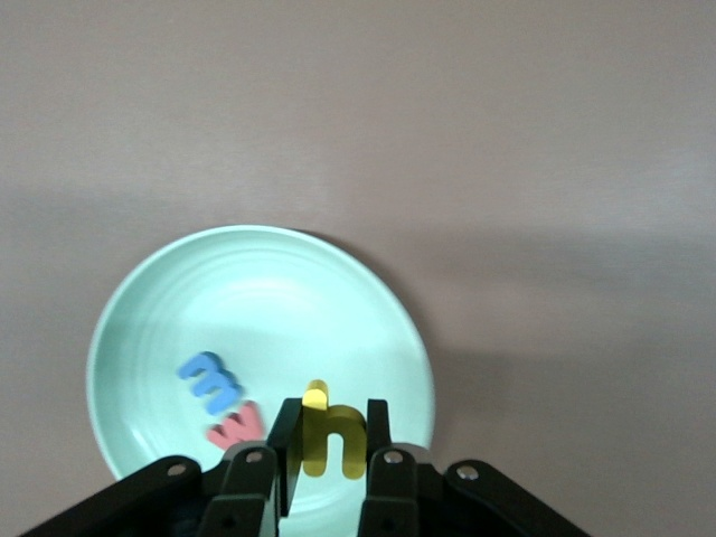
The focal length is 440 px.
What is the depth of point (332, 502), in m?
0.264
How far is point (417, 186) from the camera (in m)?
0.250
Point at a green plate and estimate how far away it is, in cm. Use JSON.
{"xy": [292, 313], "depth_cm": 25.9}
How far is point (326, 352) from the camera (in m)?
0.260
